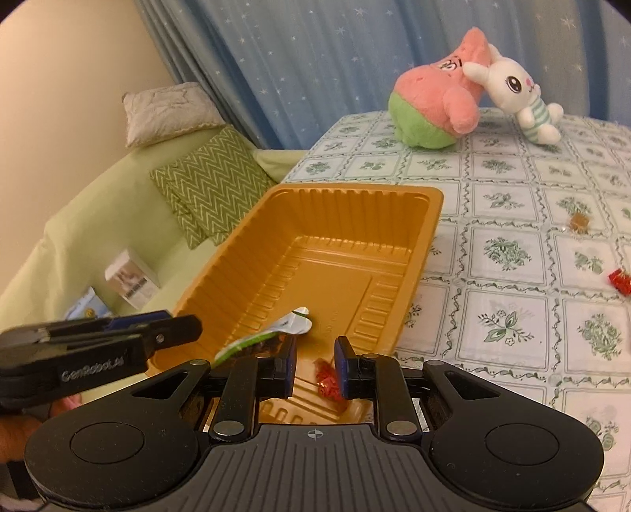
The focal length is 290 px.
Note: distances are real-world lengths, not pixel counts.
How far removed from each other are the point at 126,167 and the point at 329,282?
1.12 metres

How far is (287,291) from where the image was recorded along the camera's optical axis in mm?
333

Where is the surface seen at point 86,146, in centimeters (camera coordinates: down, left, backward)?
(-59.2, 106.7, -98.0)

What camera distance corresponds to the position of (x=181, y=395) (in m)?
0.07

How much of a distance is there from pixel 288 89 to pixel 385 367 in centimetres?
119.7

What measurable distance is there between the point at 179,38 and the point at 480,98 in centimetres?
133.4

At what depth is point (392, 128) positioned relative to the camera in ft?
1.78

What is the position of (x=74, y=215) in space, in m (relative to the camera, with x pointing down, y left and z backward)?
(-0.226, 0.943, -0.859)

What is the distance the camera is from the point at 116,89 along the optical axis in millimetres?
1001

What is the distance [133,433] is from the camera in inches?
1.90

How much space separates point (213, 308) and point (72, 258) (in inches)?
39.73

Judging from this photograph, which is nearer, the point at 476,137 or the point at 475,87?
the point at 475,87

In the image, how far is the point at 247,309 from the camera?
0.33m

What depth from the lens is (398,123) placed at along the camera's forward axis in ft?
1.45

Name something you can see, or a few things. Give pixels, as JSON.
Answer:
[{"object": "orange plastic tray", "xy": [414, 236]}, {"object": "red wrapped candy", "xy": [329, 380]}]

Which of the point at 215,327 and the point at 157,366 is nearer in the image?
the point at 157,366

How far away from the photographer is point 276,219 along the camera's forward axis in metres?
0.37

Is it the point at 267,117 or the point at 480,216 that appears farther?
the point at 267,117
